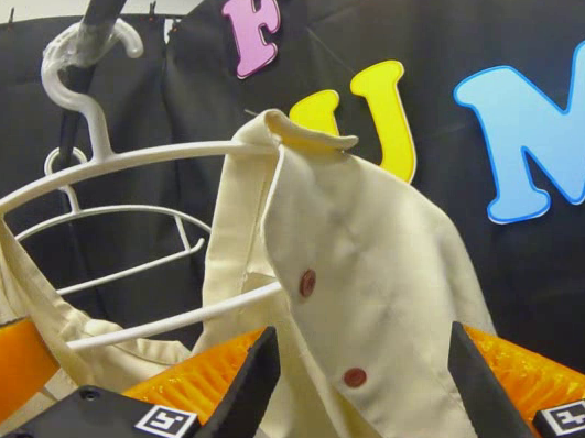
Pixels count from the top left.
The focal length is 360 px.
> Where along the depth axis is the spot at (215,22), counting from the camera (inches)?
38.2
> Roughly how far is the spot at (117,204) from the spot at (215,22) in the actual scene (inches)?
30.8
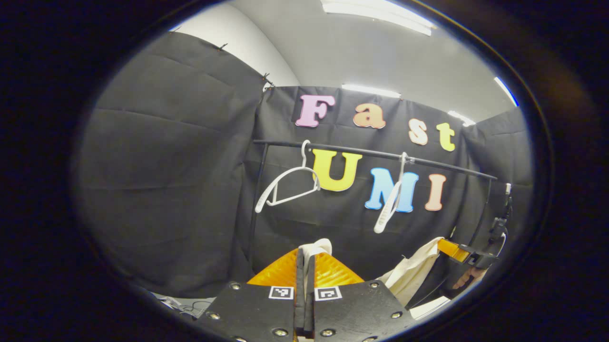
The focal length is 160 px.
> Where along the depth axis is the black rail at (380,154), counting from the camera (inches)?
16.4
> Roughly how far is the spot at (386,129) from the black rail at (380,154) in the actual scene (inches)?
31.7
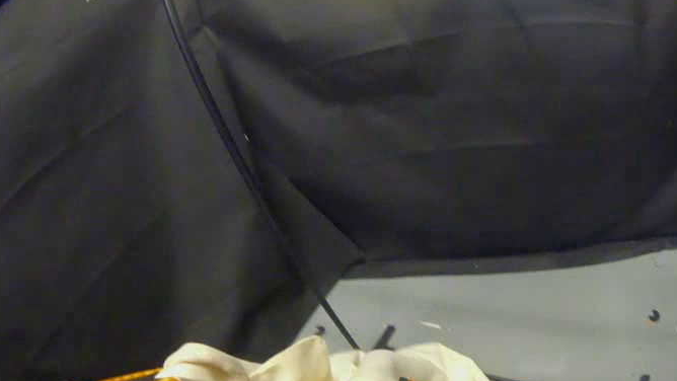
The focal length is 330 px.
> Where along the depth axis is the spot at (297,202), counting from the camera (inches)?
46.8
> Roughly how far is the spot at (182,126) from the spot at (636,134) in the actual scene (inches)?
53.1
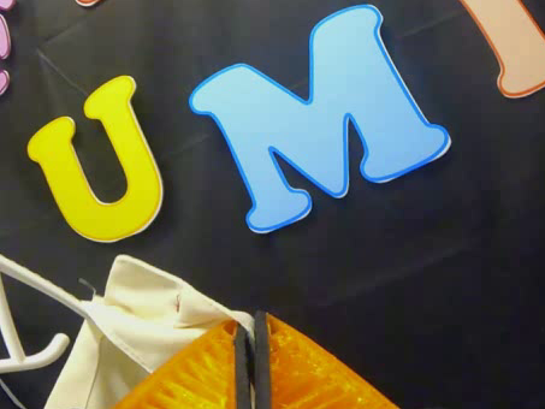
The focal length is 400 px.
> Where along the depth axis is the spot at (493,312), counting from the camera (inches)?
22.7
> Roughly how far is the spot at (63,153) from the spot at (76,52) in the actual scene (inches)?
9.5
